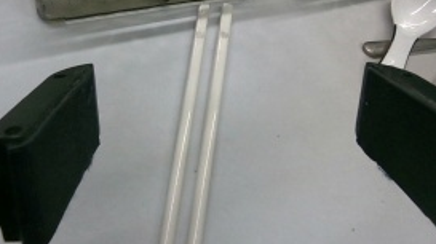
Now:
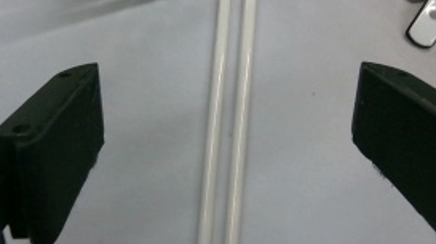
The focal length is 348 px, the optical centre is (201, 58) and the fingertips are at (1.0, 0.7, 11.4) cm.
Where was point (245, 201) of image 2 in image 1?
[205, 239]
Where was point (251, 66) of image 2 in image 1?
[220, 106]
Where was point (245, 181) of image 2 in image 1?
[207, 217]
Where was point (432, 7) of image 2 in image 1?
[389, 61]
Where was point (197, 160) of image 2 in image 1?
[160, 195]
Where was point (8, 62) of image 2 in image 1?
out of view
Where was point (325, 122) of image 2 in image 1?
[289, 163]
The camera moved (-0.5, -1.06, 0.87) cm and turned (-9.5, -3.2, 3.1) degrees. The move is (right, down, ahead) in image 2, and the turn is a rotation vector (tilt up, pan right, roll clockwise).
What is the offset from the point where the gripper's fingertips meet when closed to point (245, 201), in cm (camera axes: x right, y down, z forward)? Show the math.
Same point in image 1: (205, 239)
Lens distortion: small
Without the rotation = (205, 239) rotated by (9.5, 3.2, -3.1) degrees = (231, 170)
Disparity in y = 170 − 201 = -31 px
Pixels from centre = 170 − 58 = 112 px
Depth = (focal length × move down − pixels from centre × move ahead) ÷ disparity = (348 × (-1.06) − 112 × 0.87) ÷ (-31) = (-368.88 − 97.44) ÷ (-31) = -466.32 ÷ (-31) = 15.0 cm
Right of the camera = (x − centre x) × depth ÷ focal length = (245 − 201) × 15.0 ÷ 348 = 1.9 cm
Down from the camera = (y − centre y) × depth ÷ focal length = (201 − 58) × 15.0 ÷ 348 = 6.2 cm
Offset = (right, down, depth) − fingertips = (1.9, 6.2, 15.0) − (1.0, 0.7, 11.4) = (0.9, 5.5, 3.6) cm
Between the fingers? no
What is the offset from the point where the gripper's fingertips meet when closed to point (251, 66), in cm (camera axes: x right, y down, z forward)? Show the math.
Same point in image 1: (220, 106)
Lens distortion: small
Without the rotation = (220, 106) rotated by (9.5, 3.2, -3.1) degrees = (240, 46)
Disparity in y = 46 − 66 = -20 px
Pixels from centre = 46 − 58 = -12 px
Depth = (focal length × move down − pixels from centre × move ahead) ÷ disparity = (348 × (-1.06) − (-12) × 0.87) ÷ (-20) = (-368.88 − (-10.44)) ÷ (-20) = -358.44 ÷ (-20) = 17.9 cm
Right of the camera = (x − centre x) × depth ÷ focal length = (251 − 201) × 17.9 ÷ 348 = 2.6 cm
Down from the camera = (y − centre y) × depth ÷ focal length = (66 − 58) × 17.9 ÷ 348 = 0.4 cm
Offset = (right, down, depth) − fingertips = (2.6, 0.4, 17.9) − (1.0, 0.7, 11.4) = (1.6, -0.3, 6.5) cm
Between the fingers? no
